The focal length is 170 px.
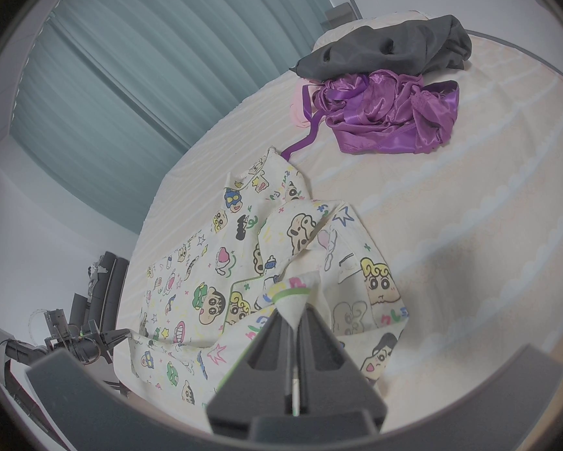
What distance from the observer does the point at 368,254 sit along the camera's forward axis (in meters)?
0.144

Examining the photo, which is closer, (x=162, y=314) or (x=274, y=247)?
(x=274, y=247)

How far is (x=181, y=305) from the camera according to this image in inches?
10.81

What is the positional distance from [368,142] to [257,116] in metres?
0.529

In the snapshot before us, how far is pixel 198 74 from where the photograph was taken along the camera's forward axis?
0.924 metres

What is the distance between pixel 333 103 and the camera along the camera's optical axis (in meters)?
0.263

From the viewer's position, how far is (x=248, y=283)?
21.9 cm

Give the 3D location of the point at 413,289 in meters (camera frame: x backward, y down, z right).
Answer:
(-0.116, 0.056, 0.113)

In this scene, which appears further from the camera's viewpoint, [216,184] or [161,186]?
[161,186]

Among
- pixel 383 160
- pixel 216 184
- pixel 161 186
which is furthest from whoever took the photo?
pixel 161 186

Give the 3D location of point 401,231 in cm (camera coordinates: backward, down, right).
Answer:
(-14.3, 0.7, 11.9)

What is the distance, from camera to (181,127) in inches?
47.36

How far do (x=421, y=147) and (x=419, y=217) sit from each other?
0.095 metres

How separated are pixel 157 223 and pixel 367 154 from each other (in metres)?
0.826

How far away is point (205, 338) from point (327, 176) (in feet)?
0.967

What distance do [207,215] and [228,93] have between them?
4.172 ft

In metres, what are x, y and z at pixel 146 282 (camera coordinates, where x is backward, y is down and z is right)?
(-0.457, 0.192, -0.450)

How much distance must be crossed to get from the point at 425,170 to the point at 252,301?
26.2cm

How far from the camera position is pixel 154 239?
594 mm

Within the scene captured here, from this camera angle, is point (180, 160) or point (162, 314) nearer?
point (162, 314)

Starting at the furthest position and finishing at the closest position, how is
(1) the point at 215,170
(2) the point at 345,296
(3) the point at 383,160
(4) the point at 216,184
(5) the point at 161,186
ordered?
(5) the point at 161,186 > (1) the point at 215,170 > (4) the point at 216,184 > (3) the point at 383,160 > (2) the point at 345,296

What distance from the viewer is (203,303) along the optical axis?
24.0cm

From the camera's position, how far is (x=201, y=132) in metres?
1.286
